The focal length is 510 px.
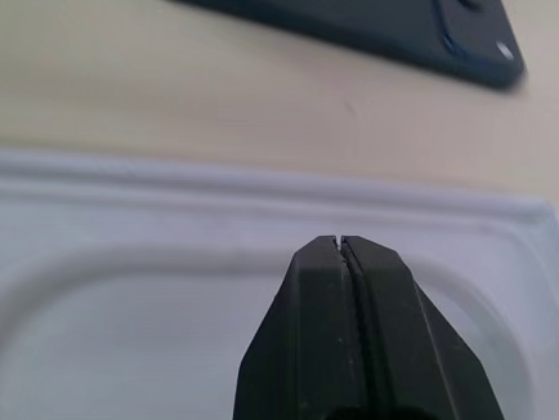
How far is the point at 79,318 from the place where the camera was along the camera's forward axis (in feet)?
0.381

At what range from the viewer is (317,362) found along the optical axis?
61 mm

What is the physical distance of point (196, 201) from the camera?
13.8cm

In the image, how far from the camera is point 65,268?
0.120 m

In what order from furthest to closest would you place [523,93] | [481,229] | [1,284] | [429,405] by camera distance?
1. [523,93]
2. [481,229]
3. [1,284]
4. [429,405]

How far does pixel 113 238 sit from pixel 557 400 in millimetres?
131

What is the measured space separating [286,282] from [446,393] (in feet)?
0.091

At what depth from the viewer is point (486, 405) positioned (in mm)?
60

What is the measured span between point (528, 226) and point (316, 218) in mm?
84

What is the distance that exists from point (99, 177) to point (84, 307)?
3.4 cm

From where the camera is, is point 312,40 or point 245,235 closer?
point 245,235

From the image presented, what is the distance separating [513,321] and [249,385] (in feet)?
0.381

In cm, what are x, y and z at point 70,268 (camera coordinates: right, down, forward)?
(-4.9, 1.4, 12.0)

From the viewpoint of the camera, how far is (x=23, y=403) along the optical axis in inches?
4.09

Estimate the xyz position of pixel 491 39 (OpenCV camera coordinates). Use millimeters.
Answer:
(95, -77, 225)

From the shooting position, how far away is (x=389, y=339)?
64 mm

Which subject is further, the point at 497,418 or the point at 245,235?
the point at 245,235

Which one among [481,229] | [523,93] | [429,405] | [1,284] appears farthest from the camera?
[523,93]

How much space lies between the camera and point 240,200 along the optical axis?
14.2 centimetres

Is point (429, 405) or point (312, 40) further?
point (312, 40)

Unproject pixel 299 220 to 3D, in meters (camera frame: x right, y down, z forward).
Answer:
(0.006, 0.003, 0.140)

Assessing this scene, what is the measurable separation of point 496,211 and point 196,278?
0.348 ft

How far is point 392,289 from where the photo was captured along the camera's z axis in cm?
7.2
